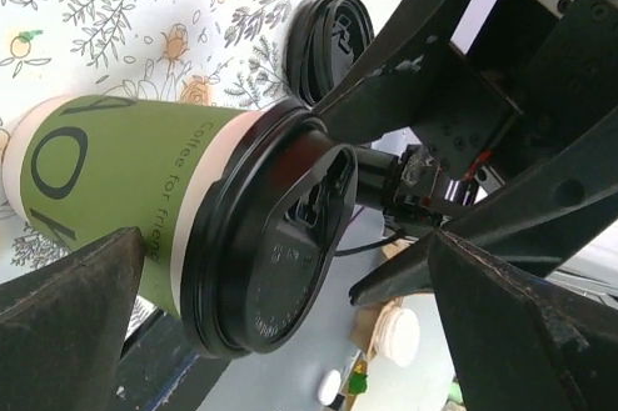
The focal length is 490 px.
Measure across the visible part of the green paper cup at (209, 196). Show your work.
Physical size ≈ 12.2 cm
Endpoints: (75, 97), (321, 279)
Apparent size = √((321 − 75)² + (279 − 97)²) = 306 px
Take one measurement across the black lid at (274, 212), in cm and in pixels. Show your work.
Physical size ≈ 8.5 cm
Endpoints: (214, 355), (316, 115)
Apparent size = √((316 − 214)² + (355 − 115)²) = 261 px
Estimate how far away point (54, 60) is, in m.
0.200
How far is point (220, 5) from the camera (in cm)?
28.8
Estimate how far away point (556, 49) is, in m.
0.171
